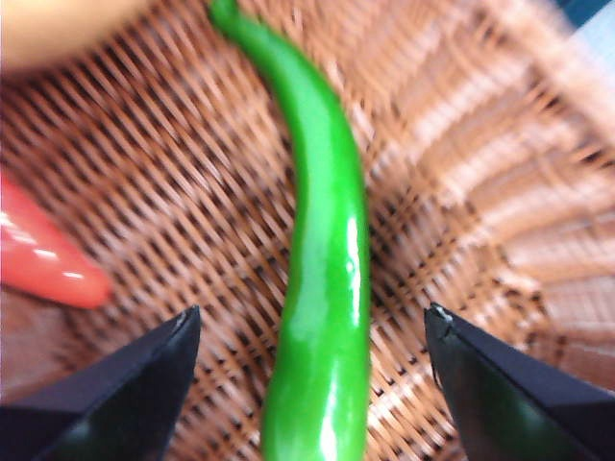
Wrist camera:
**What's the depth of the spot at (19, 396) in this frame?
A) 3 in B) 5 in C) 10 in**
B

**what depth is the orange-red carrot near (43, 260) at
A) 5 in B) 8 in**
A

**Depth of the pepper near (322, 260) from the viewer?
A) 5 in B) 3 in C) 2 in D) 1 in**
A

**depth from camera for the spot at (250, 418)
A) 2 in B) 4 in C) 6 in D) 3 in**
C

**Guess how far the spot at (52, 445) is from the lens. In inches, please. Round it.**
3 in

